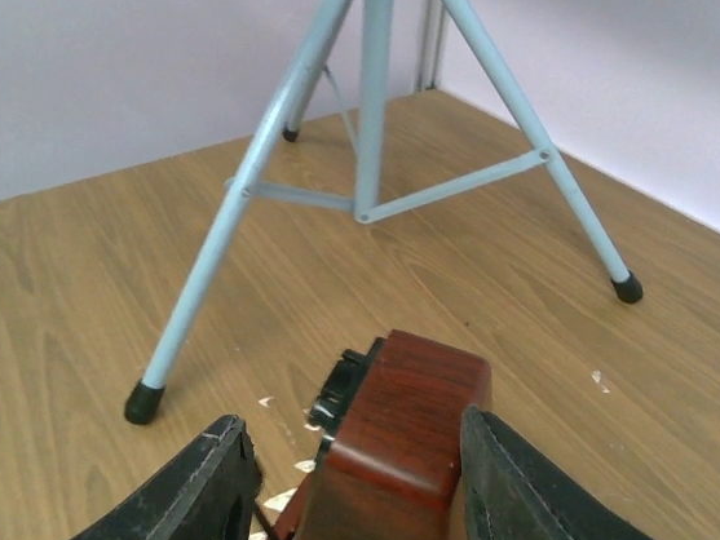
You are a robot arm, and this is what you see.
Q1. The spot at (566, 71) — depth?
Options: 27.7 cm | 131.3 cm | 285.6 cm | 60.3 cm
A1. 60.3 cm

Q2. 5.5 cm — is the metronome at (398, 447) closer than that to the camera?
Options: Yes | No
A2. No

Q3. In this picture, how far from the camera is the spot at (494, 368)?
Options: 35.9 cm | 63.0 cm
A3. 35.9 cm

